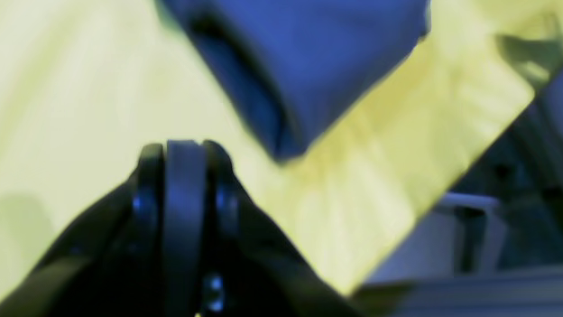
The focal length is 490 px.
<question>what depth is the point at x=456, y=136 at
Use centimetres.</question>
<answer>About 39.2 cm.</answer>
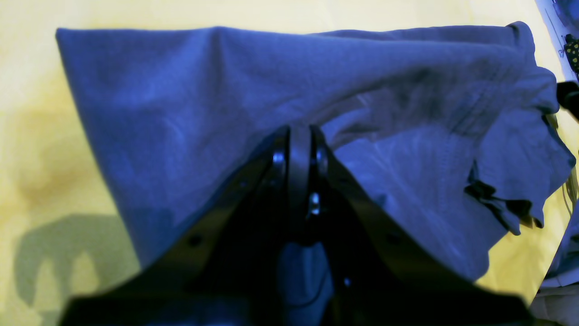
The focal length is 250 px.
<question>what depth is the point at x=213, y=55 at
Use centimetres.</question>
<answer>About 11.1 cm.</answer>
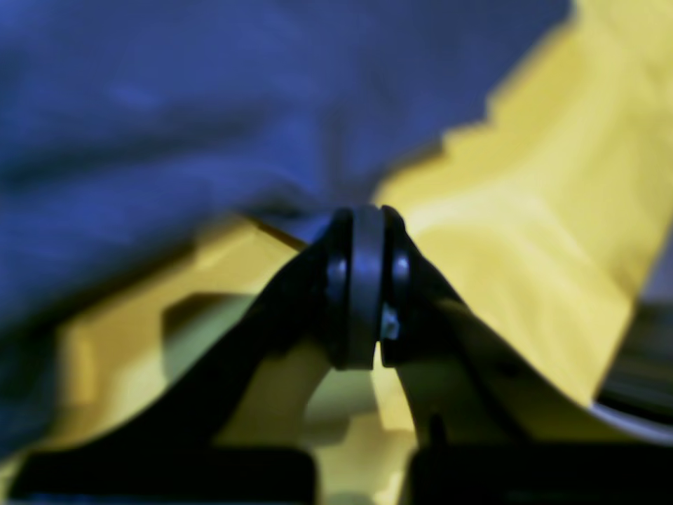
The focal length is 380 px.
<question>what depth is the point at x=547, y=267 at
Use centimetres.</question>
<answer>About 17.7 cm.</answer>
